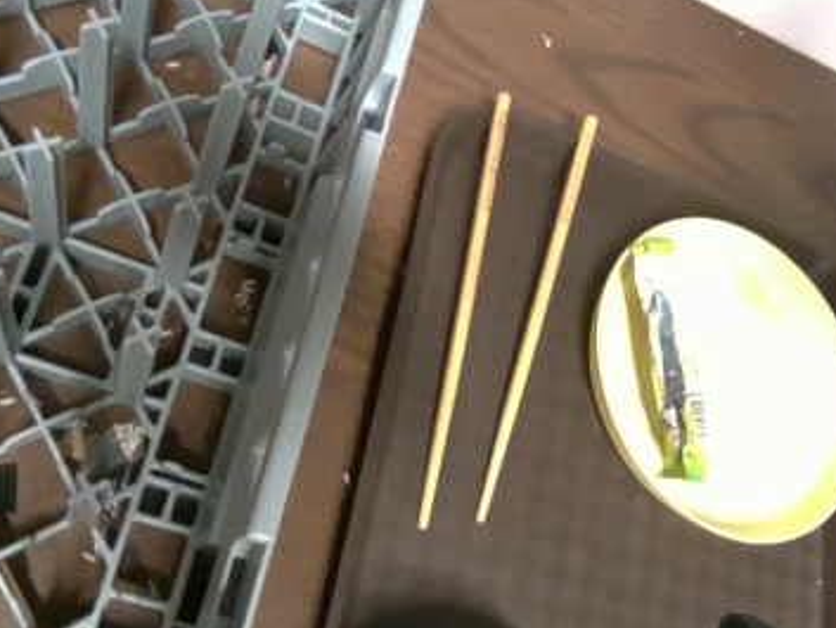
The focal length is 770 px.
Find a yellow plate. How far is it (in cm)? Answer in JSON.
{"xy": [780, 382], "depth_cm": 45.2}
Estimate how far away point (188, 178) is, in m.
0.36
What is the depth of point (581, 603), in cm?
37.9
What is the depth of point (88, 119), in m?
0.32
